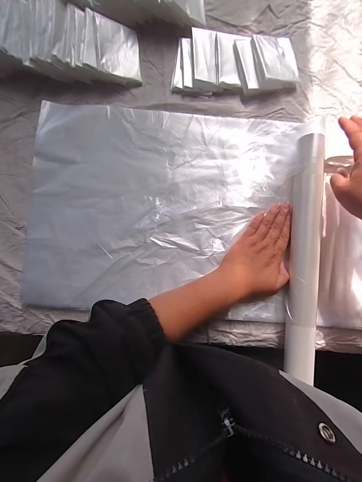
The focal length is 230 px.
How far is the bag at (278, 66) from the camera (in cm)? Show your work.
Edges: (269, 35), (278, 90)
Actual size ≈ 8.7 cm
Size in pixels = √((278 − 269)² + (90 − 35)²) = 56 px
Depth = focal length × actual size / size in pixels = 230 × 8.7 / 56 = 35.7 cm
